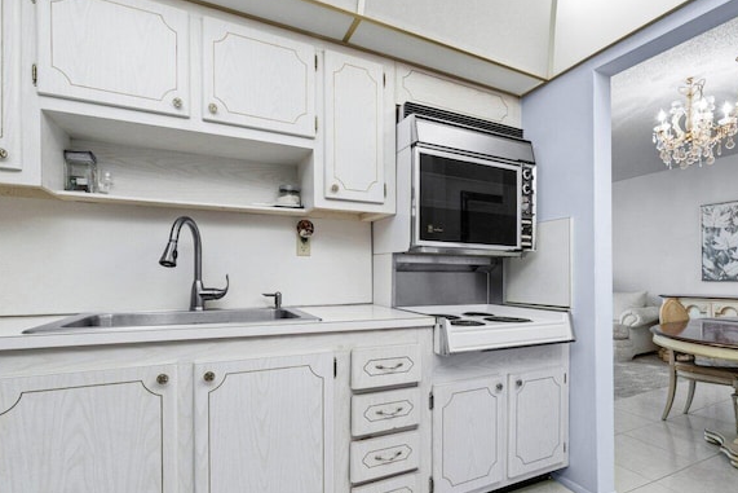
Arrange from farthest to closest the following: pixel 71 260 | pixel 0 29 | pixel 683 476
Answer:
pixel 683 476, pixel 71 260, pixel 0 29

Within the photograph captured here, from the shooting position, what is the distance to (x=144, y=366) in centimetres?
125

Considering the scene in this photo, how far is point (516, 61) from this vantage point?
200cm

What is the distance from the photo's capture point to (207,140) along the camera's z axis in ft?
5.55

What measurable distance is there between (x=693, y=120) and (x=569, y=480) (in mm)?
2890

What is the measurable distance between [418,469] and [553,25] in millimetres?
2314

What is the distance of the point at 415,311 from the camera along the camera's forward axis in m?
1.96

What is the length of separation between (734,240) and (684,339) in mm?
3481

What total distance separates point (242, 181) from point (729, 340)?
2702 mm

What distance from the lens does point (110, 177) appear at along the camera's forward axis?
172 cm

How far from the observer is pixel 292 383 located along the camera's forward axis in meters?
1.42

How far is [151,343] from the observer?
127cm

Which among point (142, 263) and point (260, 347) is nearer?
point (260, 347)

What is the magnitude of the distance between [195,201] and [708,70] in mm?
3601

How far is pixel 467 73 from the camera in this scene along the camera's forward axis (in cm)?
207

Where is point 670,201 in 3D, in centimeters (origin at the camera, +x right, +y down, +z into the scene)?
(414, -62, 511)

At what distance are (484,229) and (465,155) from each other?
1.27ft

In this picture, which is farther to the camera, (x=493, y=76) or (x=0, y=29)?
(x=493, y=76)

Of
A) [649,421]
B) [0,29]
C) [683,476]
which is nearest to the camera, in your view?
[0,29]

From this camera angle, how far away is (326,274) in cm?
211

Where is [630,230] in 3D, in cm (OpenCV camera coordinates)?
(394, -24, 564)

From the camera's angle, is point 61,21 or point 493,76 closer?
point 61,21

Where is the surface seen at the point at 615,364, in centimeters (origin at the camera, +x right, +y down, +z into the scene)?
(296, 140, 451)
